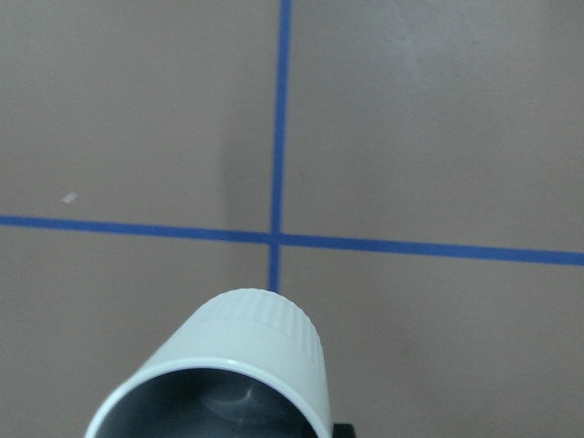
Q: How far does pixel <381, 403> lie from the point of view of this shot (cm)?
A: 35.2 cm.
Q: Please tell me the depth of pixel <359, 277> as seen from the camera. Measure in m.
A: 0.354 m.
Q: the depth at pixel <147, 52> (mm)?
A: 386 mm.
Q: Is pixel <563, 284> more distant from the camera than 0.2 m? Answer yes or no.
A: Yes.
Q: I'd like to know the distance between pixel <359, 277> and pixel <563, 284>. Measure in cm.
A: 15.6 cm.
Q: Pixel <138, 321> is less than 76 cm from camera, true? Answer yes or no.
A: Yes.
